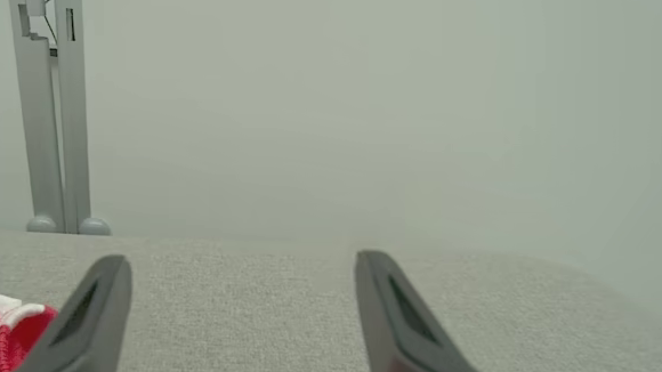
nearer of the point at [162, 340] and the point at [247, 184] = The point at [162, 340]
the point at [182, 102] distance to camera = 26.2 inches
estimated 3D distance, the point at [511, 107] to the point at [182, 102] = 15.7 inches
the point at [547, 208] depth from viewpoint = 31.8 inches
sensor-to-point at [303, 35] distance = 26.1 inches
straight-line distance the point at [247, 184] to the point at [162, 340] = 16.8 inches
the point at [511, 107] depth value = 29.2 inches
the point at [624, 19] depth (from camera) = 28.4 inches
